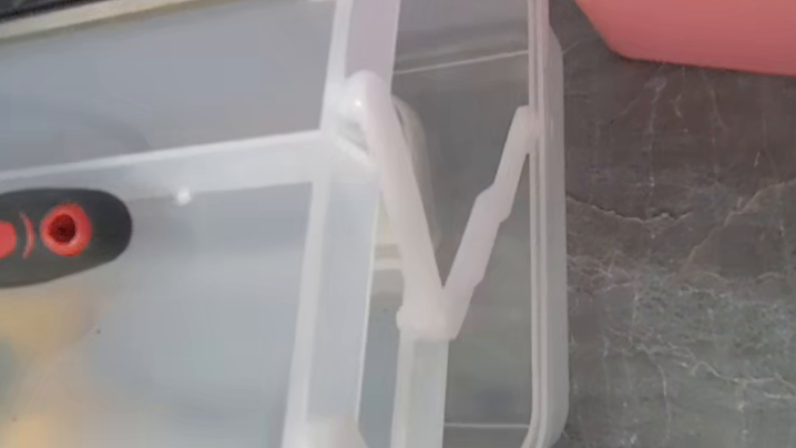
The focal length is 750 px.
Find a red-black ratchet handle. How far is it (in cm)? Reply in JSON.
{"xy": [23, 237], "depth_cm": 16.7}
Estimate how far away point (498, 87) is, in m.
0.274
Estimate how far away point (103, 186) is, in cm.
17.6
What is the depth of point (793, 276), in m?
0.224
